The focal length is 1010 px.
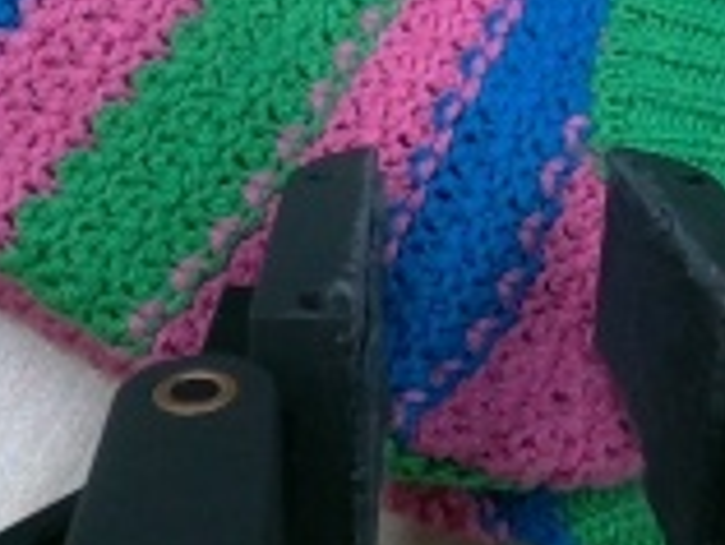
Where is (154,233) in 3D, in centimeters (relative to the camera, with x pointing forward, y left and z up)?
(9.4, 1.9, 0.4)

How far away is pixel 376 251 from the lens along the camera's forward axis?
0.087 m

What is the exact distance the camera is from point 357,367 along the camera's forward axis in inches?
2.91

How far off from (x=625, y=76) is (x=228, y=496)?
0.066 meters

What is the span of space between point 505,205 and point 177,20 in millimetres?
37

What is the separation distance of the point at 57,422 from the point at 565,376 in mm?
58

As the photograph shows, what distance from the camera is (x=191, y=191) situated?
0.095 metres

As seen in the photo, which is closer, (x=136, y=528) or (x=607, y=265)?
(x=136, y=528)

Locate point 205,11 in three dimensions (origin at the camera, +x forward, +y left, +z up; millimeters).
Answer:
(98, 15, 26)

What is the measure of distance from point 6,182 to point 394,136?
0.036 m

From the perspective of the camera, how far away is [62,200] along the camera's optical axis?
0.092 metres

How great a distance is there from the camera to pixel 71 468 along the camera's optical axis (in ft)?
0.381

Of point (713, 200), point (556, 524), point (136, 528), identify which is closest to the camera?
point (136, 528)

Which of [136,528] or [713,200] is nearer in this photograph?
[136,528]

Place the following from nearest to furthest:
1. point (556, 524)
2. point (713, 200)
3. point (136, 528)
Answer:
point (136, 528) < point (713, 200) < point (556, 524)

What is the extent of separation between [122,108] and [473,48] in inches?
1.39

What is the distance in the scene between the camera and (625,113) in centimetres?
10.3

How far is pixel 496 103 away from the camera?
3.94 inches

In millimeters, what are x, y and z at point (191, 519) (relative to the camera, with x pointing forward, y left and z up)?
(59, 10, -14)

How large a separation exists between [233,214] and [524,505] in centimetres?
4.0

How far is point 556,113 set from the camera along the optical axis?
0.101 m

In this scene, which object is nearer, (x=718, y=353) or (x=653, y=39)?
(x=718, y=353)

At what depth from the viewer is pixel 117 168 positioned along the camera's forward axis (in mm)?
94
